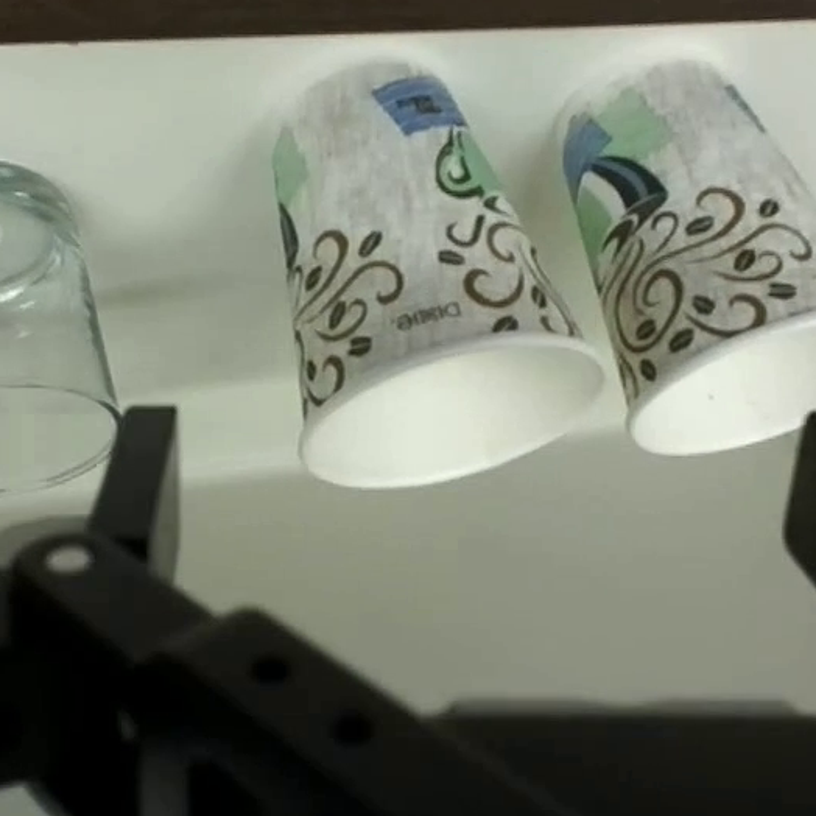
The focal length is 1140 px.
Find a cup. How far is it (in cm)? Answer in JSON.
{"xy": [760, 332], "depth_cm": 31.5}
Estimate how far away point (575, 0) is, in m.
0.367
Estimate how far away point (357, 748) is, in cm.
8.2
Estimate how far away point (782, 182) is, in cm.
34.7
